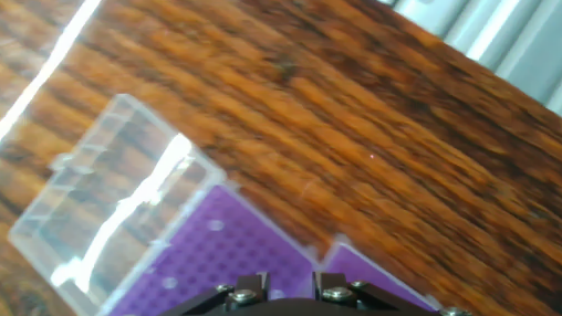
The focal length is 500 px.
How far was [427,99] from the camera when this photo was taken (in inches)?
13.35

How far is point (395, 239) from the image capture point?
1.121 feet

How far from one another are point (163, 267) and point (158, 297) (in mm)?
18

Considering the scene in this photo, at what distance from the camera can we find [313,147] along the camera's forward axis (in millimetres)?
348

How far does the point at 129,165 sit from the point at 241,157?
0.262 ft

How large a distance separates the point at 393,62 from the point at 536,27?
100 mm

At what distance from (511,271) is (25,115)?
35.7 cm

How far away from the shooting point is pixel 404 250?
13.42 inches

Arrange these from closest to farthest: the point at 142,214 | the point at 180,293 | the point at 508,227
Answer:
the point at 180,293
the point at 508,227
the point at 142,214

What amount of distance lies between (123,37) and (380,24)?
0.600ft

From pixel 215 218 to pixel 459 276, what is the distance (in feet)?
0.555

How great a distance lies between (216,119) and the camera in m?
0.355

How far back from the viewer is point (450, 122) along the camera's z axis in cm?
33.8

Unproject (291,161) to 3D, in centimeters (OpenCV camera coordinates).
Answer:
(0.7, 0.3, 35.0)

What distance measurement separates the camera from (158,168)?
35.8 centimetres

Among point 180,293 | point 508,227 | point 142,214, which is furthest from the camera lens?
point 142,214

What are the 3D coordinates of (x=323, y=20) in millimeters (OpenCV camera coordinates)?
(30, -97, 347)

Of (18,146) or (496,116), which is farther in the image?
(18,146)

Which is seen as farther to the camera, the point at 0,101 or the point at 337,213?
the point at 0,101

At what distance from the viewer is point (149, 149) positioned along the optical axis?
358 mm

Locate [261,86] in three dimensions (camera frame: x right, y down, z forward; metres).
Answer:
(-0.014, -0.050, 0.351)

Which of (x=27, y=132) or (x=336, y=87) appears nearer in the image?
(x=336, y=87)

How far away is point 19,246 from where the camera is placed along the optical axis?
0.369 metres
